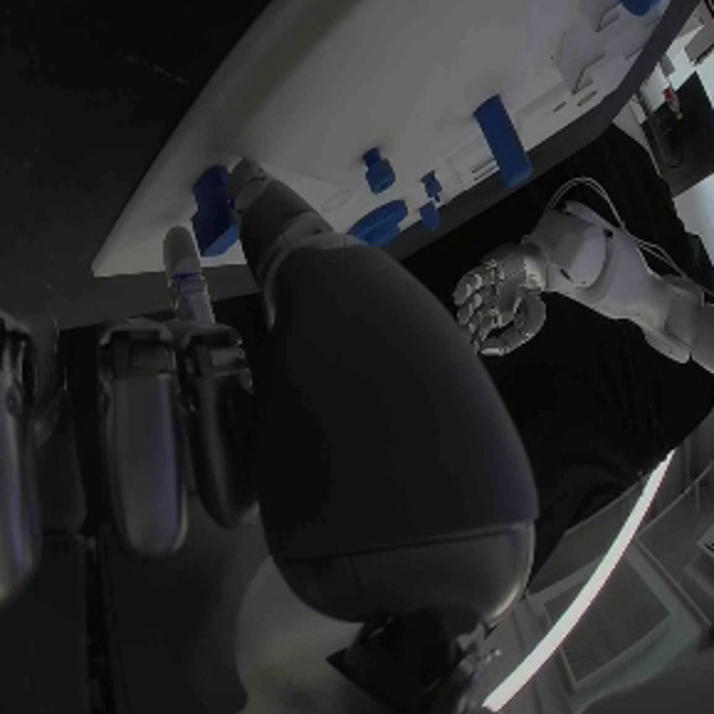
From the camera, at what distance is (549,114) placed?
24.7 cm

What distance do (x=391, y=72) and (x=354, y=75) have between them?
0.052 feet

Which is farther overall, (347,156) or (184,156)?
(347,156)

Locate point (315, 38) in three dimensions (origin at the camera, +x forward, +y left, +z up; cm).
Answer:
(6.9, 0.7, 6.6)

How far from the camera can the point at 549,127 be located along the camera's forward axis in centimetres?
29.4

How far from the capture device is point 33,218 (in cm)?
8.2

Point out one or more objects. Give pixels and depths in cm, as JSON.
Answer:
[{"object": "board", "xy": [426, 18], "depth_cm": 7.8}]

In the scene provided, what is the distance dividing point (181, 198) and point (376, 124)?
89 millimetres

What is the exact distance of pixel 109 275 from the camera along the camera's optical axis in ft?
0.48

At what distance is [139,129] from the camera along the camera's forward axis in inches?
3.26

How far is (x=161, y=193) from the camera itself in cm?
11.2

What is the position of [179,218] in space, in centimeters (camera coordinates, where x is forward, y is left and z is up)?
(13.7, 8.5, 5.3)

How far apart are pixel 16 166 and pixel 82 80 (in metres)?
0.04

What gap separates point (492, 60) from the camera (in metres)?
0.12

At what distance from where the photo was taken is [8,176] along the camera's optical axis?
6.0cm

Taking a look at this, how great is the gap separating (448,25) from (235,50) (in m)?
0.07

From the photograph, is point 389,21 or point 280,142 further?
point 280,142

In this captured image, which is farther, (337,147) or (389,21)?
(337,147)
